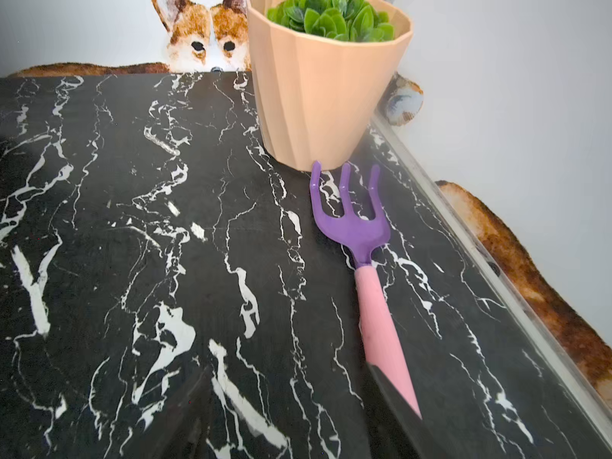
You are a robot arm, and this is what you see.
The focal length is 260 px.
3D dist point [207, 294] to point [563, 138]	0.339 m.
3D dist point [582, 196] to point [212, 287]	0.332 m.
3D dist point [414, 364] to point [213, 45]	0.461 m.
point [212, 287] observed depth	0.193 m.
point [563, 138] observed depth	0.253 m.
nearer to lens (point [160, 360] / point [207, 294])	Point [160, 360].
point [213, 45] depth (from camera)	0.389 m.
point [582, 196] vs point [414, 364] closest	Point [414, 364].
